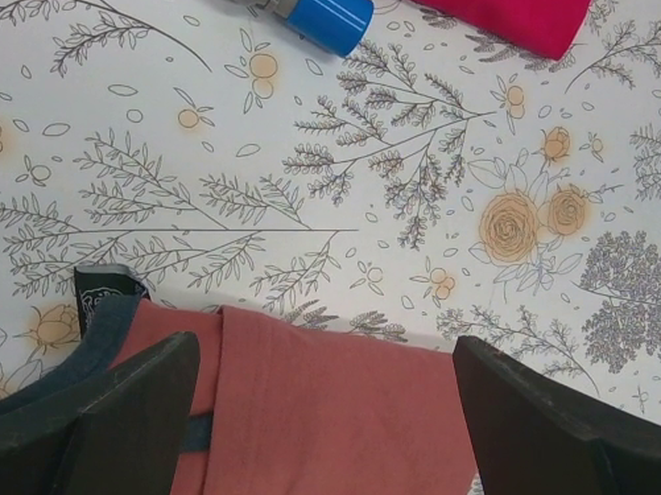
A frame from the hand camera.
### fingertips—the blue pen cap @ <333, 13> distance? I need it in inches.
about 5.9 in

